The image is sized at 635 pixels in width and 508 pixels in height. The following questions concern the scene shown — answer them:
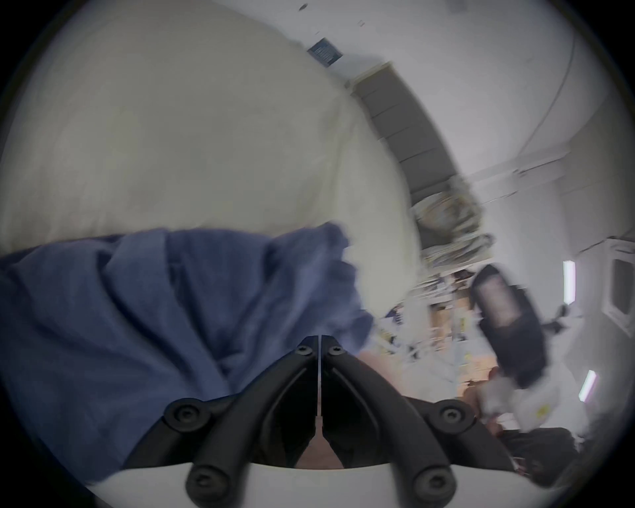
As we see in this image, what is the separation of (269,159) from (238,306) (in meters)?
0.169

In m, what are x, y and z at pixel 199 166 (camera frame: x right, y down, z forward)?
(-0.102, -0.077, 0.132)

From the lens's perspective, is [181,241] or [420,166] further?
[420,166]

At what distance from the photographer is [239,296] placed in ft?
0.426

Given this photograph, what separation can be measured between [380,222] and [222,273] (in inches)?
16.69

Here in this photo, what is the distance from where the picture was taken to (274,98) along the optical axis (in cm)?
23.1

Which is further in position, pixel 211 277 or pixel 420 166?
pixel 420 166

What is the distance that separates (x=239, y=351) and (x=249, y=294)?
0.044 m

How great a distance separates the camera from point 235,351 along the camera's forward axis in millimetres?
118

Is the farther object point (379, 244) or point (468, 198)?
point (468, 198)

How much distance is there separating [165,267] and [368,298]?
0.322 metres

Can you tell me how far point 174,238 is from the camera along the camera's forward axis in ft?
0.355

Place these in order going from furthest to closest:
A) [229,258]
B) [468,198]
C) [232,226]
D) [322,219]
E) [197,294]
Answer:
[468,198], [322,219], [232,226], [229,258], [197,294]

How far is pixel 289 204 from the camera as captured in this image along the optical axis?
0.216 m

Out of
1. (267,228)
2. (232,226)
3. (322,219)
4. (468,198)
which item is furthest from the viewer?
(468,198)

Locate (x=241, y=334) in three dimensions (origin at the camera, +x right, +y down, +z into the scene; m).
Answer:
(-0.056, 0.058, 0.123)

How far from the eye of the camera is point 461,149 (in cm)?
61.1

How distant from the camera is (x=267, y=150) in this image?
20.2cm

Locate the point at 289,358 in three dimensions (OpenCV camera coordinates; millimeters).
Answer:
(-13, 49, 80)

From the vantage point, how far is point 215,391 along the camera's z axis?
0.320 feet

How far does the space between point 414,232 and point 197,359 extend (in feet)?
2.632

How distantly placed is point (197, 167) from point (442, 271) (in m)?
0.836

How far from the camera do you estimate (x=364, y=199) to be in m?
0.417
